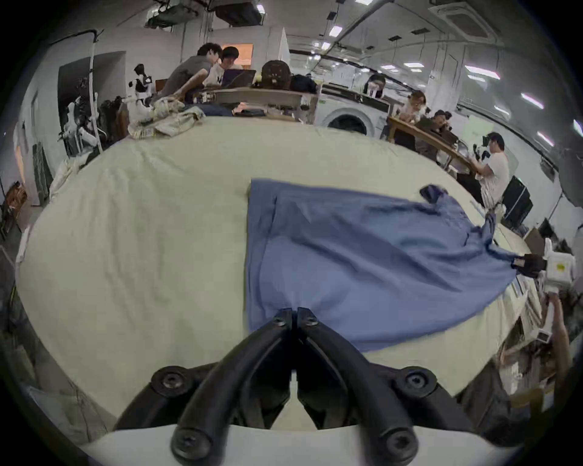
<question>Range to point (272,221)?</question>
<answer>22.4 cm</answer>
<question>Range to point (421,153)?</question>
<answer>181.8 cm</answer>
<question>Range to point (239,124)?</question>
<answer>63.3 cm</answer>
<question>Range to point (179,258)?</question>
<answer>17.2 cm</answer>
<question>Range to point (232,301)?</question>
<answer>15.3 cm</answer>
